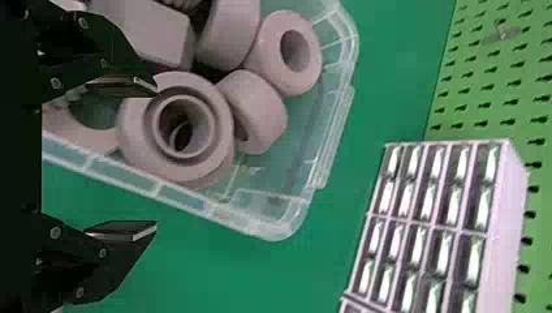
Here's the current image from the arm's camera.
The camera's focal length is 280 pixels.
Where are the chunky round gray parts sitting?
They're inside the clear plastic bin.
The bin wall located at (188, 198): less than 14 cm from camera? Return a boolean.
False
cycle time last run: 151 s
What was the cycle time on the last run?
The last run's cycle time was 151 s.
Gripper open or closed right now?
The gripper is open, with a wide gap between its two black fingers.
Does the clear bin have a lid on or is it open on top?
Open on top
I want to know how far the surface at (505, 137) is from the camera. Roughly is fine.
Approx. 59 cm
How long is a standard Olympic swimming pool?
An Olympic pool is 50 meters long.
